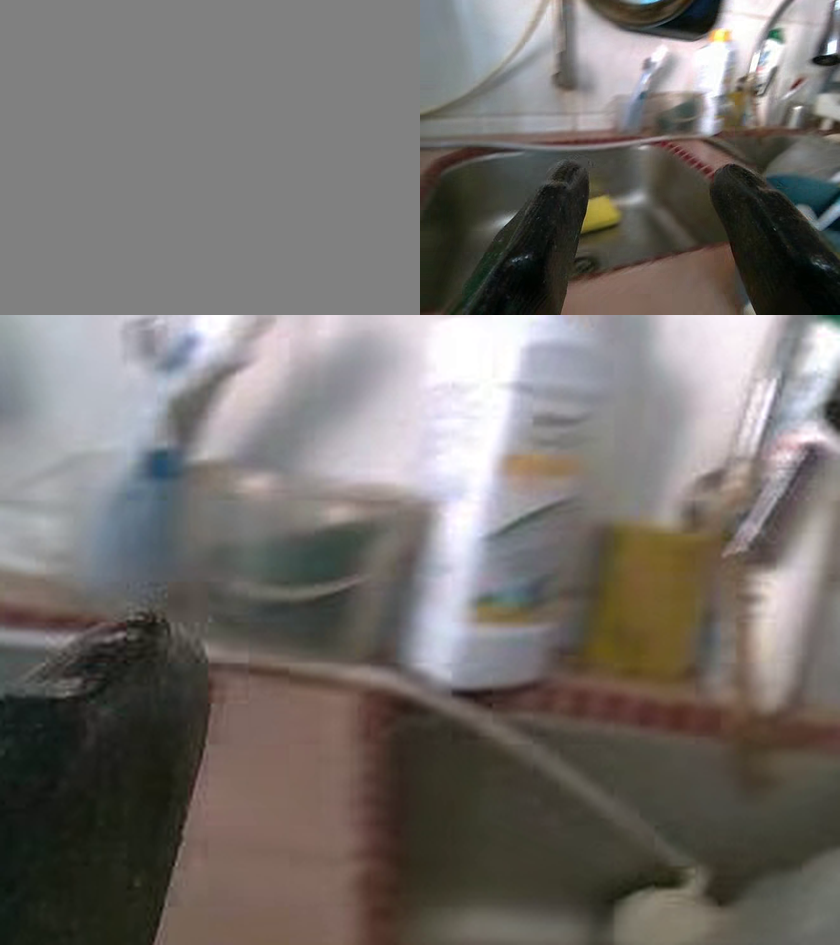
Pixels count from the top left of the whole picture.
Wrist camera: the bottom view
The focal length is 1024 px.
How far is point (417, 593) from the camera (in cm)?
54.7
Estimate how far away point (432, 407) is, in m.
0.546
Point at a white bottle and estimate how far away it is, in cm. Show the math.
Location: (505, 496)
Edges: (428, 461), (585, 477)
Span in pixels = √((585 - 428)² + (477 - 461)²) = 158 px
Physical span ≈ 8.3 cm
Distance = focal length × physical span / span in pixels = 1024 × 8.3 / 158 = 53.8 cm
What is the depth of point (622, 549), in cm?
60.2
